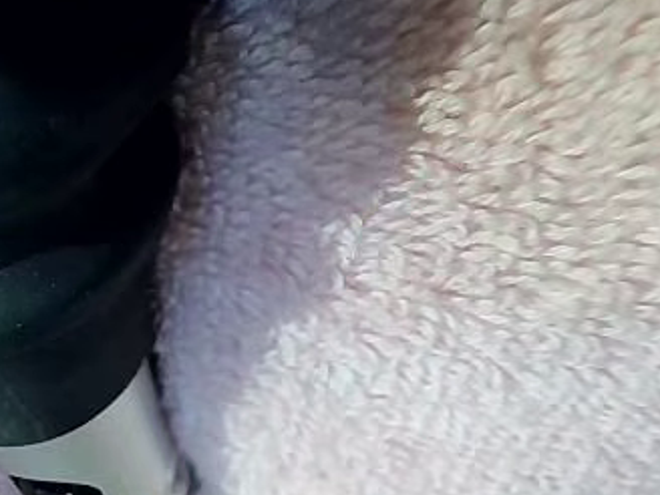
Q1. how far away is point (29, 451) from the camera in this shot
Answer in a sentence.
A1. That's 0.066 meters.

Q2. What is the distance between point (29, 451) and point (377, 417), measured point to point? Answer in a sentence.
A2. My estimate is 0.042 meters.

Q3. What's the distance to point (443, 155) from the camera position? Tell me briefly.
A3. About 0.065 meters.

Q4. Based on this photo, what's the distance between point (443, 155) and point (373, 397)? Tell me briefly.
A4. Looks like 0.029 meters.

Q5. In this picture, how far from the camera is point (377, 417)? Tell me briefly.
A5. Somewhere near 0.077 meters.

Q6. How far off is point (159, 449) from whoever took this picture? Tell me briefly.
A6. 0.080 meters.

